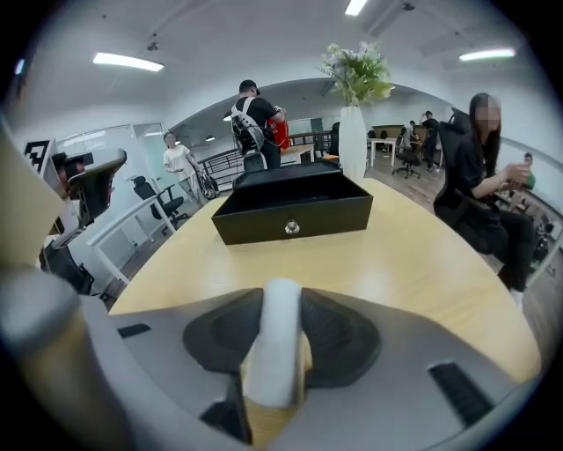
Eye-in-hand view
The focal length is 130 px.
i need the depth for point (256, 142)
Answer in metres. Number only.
1.19
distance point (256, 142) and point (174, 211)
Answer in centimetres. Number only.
210
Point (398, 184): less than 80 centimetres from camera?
No.
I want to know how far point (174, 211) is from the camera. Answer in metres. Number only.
2.11
